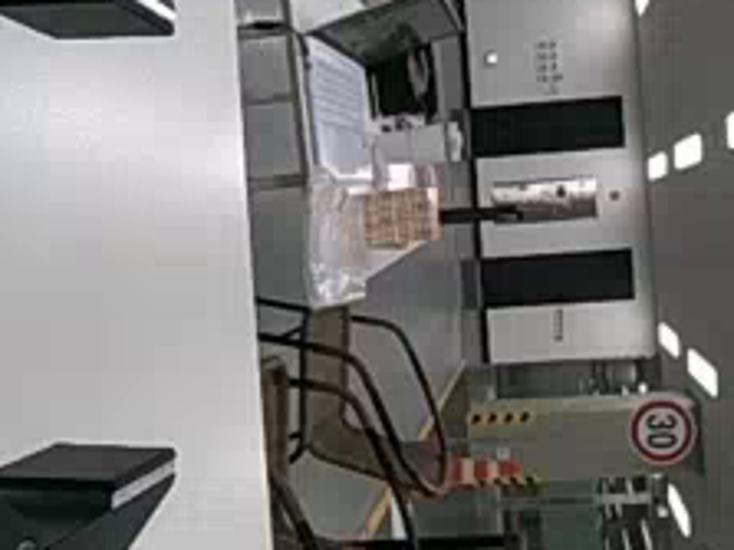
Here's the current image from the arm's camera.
lens-to-spot at pixel <205, 27> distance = 62 cm
the spot at pixel <228, 393> range from camera = 62 cm
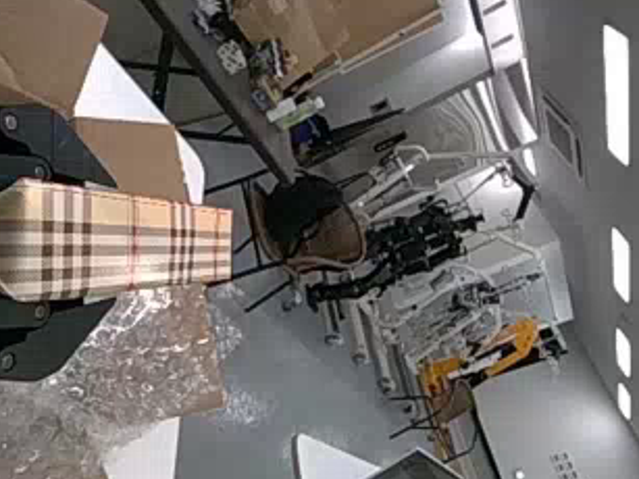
lens-to-spot at pixel <627, 253> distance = 484 cm
the spot at pixel <121, 457> range from camera = 39 cm
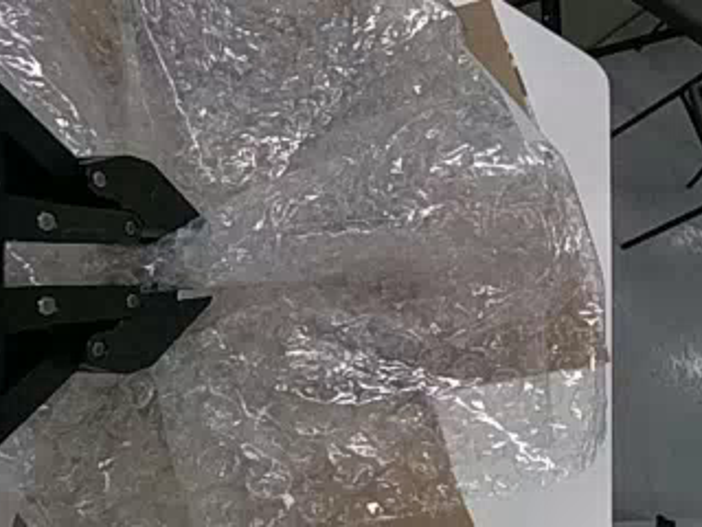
lens-to-spot at pixel <641, 132> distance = 214 cm
the spot at pixel <637, 402> range from camera = 146 cm
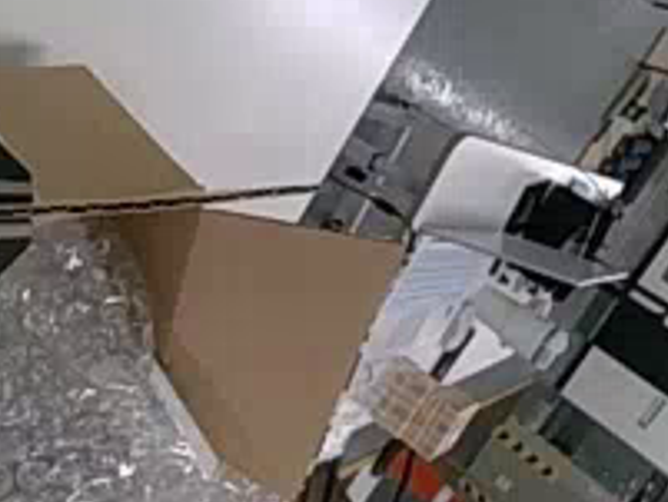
lens-to-spot at pixel <84, 267> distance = 27 cm
the spot at pixel <121, 154> range from camera = 27 cm
